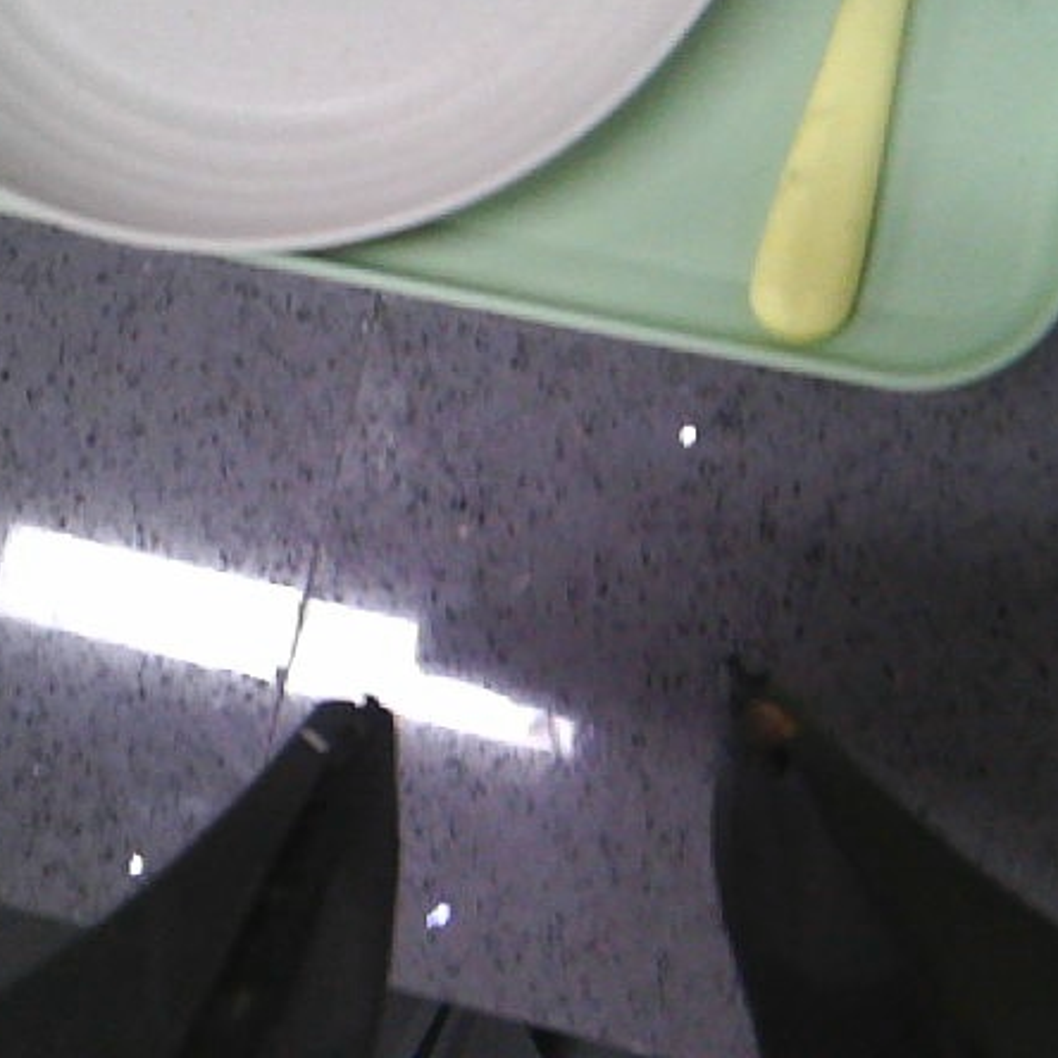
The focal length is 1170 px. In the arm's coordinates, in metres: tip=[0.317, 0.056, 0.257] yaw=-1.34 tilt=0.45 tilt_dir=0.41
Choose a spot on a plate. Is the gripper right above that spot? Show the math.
Plate: at (275, 55)
Spot straight below the gripper: (611, 656)
Offset right in the image ≈ -0.072 m
Offset up in the image ≈ 0.137 m
Image right, in the arm's axes = (cos(yaw), sin(yaw)) = (cos(-1.34), sin(-1.34)) = (0.229, -0.973)
Image up, in the arm's axes = (-sin(yaw), cos(yaw)) = (0.973, 0.229)
Move = offset right × image right + offset up × image up = -0.072 × (0.229, -0.973) + 0.137 × (0.973, 0.229) = (0.117, 0.101) m
Target = tip + move = (0.317, 0.056) + (0.117, 0.101) = (0.434, 0.157) m
Length of the move = √(0.117² + 0.101²) = 0.155 m
Lined up (within 0.02 m)? 0.155 ≥ 0.02, so no
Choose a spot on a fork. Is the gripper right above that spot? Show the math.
Fork: at (837, 127)
Spot straight below the gripper: (611, 656)
Offset right in the image ≈ 0.052 m
Offset up in the image ≈ 0.112 m
Image right, in the arm's axes = (cos(yaw), sin(yaw)) = (cos(-1.34), sin(-1.34)) = (0.229, -0.973)
Image up, in the arm's axes = (-sin(yaw), cos(yaw)) = (0.973, 0.229)
Move = offset right × image right + offset up × image up = 0.052 × (0.229, -0.973) + 0.112 × (0.973, 0.229) = (0.121, -0.025) m
Target = tip + move = (0.317, 0.056) + (0.121, -0.025) = (0.438, 0.031) m
Length of the move = √(0.121² + (-0.025)²) = 0.124 m
Lined up (within 0.02 m)? 0.124 ≥ 0.02, so no
